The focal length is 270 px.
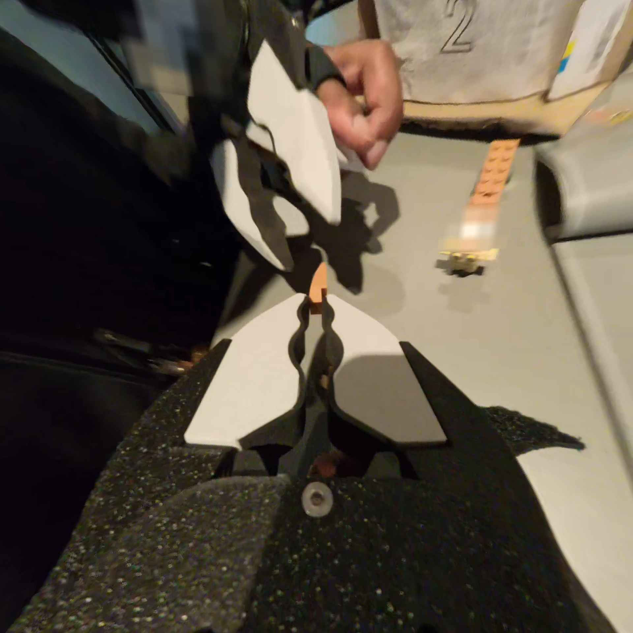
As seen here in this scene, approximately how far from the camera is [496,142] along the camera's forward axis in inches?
7.24

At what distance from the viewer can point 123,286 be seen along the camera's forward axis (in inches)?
8.46

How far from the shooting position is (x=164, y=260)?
0.250 metres

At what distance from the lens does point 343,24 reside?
18.90 inches

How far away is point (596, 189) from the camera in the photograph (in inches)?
5.94

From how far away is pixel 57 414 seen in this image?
0.537 feet

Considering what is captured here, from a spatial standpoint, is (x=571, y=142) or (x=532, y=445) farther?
(x=571, y=142)

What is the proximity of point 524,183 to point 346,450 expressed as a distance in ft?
0.813

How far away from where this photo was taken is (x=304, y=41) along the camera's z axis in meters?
0.121

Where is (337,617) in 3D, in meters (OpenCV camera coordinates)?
(0.003, 0.042, 0.037)

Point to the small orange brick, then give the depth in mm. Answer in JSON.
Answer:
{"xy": [317, 281], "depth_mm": 141}

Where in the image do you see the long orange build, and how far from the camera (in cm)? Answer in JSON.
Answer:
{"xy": [493, 171], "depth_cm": 18.3}

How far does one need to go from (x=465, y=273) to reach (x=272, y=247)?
0.140m

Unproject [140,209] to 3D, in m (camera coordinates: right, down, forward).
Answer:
(-0.158, -0.097, 0.240)

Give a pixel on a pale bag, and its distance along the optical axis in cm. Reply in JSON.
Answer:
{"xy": [479, 51], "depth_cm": 22.9}

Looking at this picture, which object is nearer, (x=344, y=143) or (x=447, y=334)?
(x=344, y=143)

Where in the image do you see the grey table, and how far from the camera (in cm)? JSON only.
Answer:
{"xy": [445, 342], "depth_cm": 17.5}

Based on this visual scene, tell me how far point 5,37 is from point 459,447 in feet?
1.213

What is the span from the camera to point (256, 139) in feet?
0.553

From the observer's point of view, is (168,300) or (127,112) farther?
(127,112)

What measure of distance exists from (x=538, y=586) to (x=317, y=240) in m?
0.250
